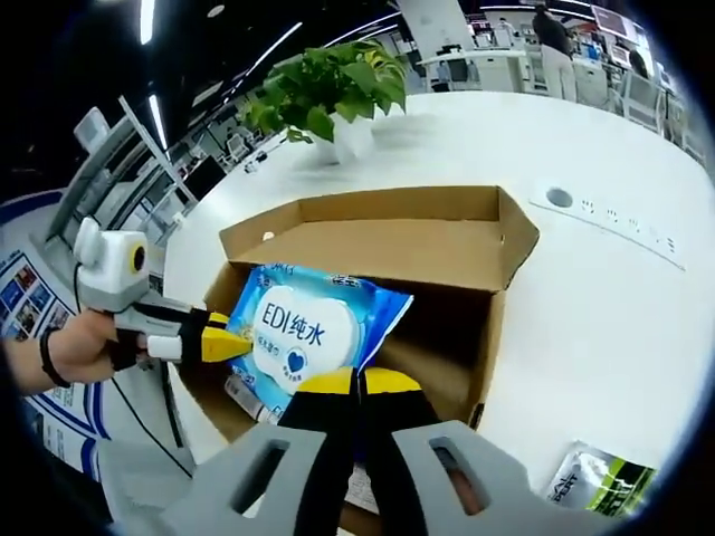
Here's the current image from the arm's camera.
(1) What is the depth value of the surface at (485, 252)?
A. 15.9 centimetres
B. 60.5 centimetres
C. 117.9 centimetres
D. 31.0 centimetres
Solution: A
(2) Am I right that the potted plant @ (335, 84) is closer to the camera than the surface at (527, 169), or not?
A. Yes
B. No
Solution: B
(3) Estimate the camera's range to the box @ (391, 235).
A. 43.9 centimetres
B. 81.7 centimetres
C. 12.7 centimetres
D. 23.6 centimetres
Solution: D
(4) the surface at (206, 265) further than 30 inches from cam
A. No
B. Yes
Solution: A
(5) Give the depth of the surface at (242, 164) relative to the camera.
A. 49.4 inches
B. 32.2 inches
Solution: A
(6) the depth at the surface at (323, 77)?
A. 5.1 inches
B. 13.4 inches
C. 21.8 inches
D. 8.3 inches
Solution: B
